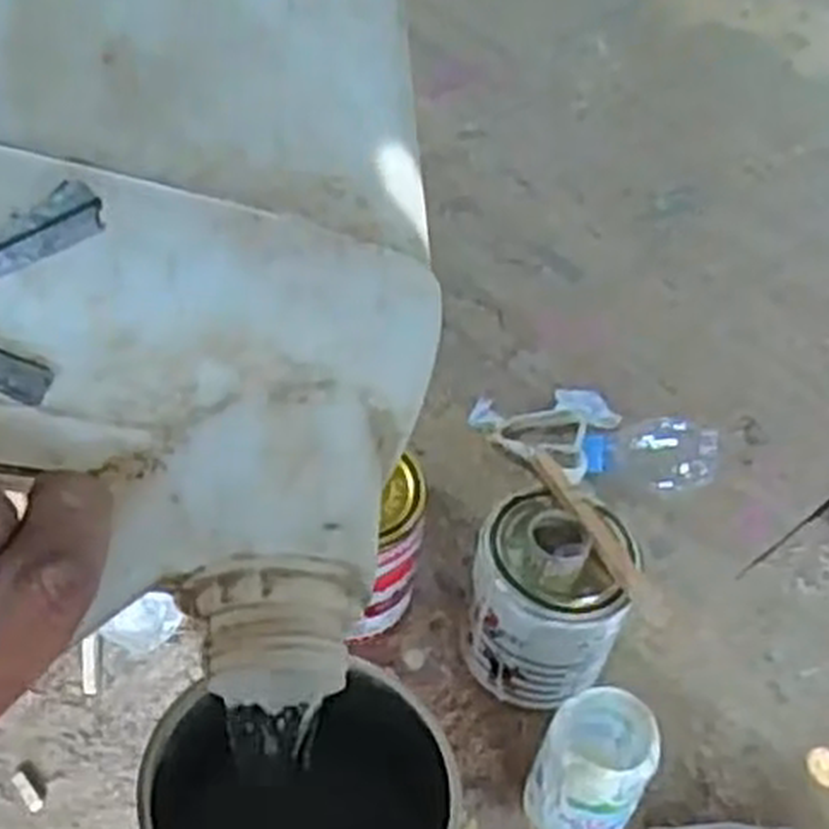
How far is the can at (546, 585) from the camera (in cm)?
79.7
